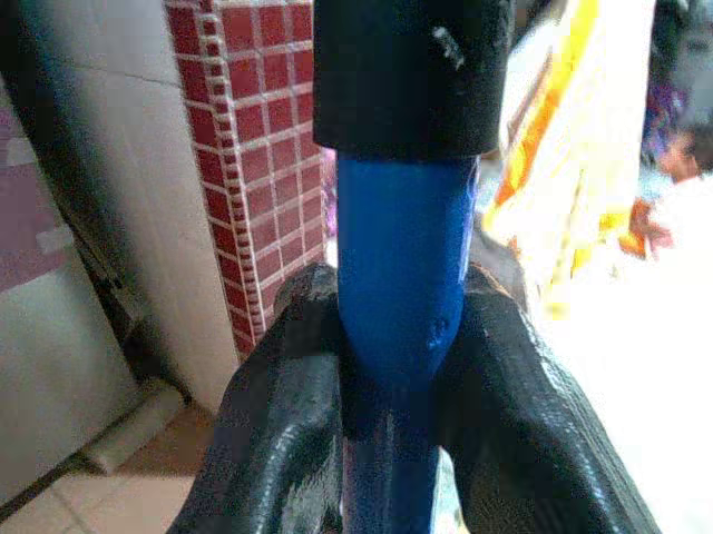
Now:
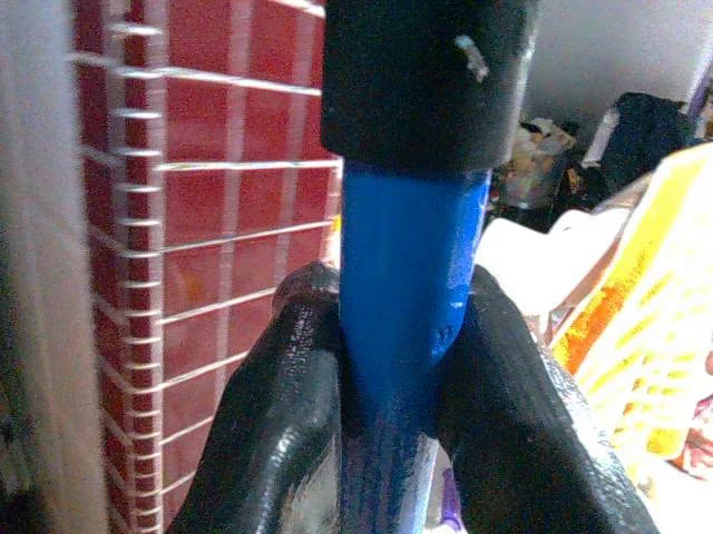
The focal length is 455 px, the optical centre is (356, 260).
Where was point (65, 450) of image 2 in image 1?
[172, 257]
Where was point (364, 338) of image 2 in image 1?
on the gripper
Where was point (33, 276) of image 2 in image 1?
[123, 135]
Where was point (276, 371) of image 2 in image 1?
on the gripper
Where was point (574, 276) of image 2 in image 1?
[522, 91]
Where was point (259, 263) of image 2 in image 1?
[278, 74]
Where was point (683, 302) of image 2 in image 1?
[611, 94]
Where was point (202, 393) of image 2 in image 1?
[261, 165]
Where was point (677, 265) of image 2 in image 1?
[602, 62]
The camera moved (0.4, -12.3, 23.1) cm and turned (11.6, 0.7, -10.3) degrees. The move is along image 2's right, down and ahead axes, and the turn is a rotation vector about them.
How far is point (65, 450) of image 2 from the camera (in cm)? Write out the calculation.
Same point in image 1: (172, 257)
Lens distortion: small
Corrected for the turn = (172, 257) rotated by (-11.6, -0.7, 10.3) degrees = (158, 316)
Shift in y = 316 - 450 = -134 px
Pixels from centre = 316 - 260 = 56 px
Depth = (focal length * move down - pixels from centre * move ahead) / shift = (455 * (-12.3) - 56 * 23.1) / (-134) = (-5596.5 - 1293.6) / (-134) = -6890.1 / (-134) = 51.4 cm
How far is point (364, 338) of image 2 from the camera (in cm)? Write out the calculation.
Same point in image 1: it moves with the camera, so can't triangulate
Depth by eye ~ 6.6 cm
